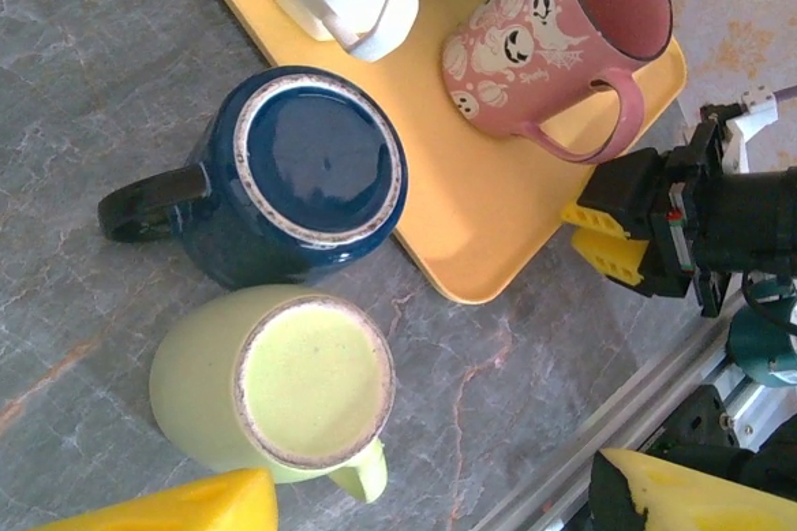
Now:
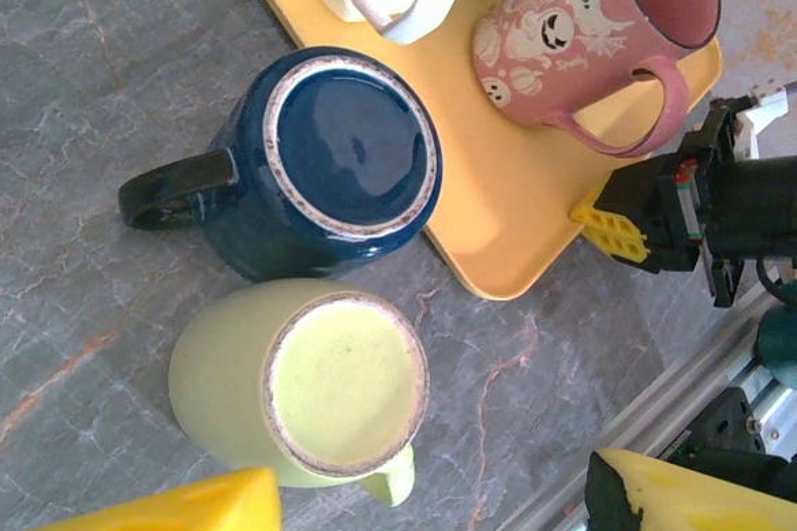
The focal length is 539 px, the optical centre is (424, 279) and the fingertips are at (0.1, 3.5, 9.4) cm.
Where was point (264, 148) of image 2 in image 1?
[234, 162]
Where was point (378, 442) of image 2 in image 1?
[346, 436]
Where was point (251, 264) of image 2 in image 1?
[228, 273]
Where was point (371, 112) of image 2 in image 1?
[337, 126]
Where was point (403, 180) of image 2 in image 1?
[369, 190]
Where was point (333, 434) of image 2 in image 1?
[303, 429]
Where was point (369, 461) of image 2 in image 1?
[338, 454]
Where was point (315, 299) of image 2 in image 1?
[284, 302]
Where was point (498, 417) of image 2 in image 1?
[474, 417]
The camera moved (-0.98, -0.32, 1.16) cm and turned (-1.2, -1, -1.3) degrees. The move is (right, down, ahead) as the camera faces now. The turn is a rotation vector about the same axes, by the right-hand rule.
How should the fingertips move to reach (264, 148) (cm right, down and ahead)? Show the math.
Same point in image 1: (234, 162)
Lens distortion: small
Corrected for the turn = (234, 162) rotated by (1.2, 1, 1.3) degrees = (246, 147)
Parallax in x = 246 − 264 = -18 px
Pixels from centre = 246 − 424 = -178 px
Depth = (focal length × move right − pixels from centre × move ahead) ÷ parallax = (539 × (-0.98) − (-178) × 1.16) ÷ (-18) = (-528.22 − (-206.48)) ÷ (-18) = -321.74 ÷ (-18) = 17.9 cm
Right of the camera = (x − centre x) × depth ÷ focal length = (264 − 424) × 17.9 ÷ 539 = -5.3 cm
Down from the camera = (y − centre y) × depth ÷ focal length = (148 − 279) × 17.9 ÷ 539 = -4.4 cm
From the fingertips = (right, down, depth) − fingertips = (-5.3, -4.4, 17.9) − (0.1, 3.5, 9.4) = (-5.4, -7.9, 8.5) cm
Between the fingers? no
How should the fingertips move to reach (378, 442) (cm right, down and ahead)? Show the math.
Same point in image 1: (346, 436)
Lens distortion: small
Corrected for the turn = (346, 436) rotated by (1.2, 1, 1.3) degrees = (353, 422)
Parallax in x = 353 − 378 = -25 px
Pixels from centre = 353 − 424 = -71 px
Depth = (focal length × move right − pixels from centre × move ahead) ÷ parallax = (539 × (-0.98) − (-71) × 1.16) ÷ (-25) = (-528.22 − (-82.36)) ÷ (-25) = -445.86 ÷ (-25) = 17.8 cm
Right of the camera = (x − centre x) × depth ÷ focal length = (378 − 424) × 17.8 ÷ 539 = -1.5 cm
Down from the camera = (y − centre y) × depth ÷ focal length = (442 − 279) × 17.8 ÷ 539 = 5.4 cm
From the fingertips = (right, down, depth) − fingertips = (-1.5, 5.4, 17.8) − (0.1, 3.5, 9.4) = (-1.6, 1.9, 8.4) cm
Between the fingers? no
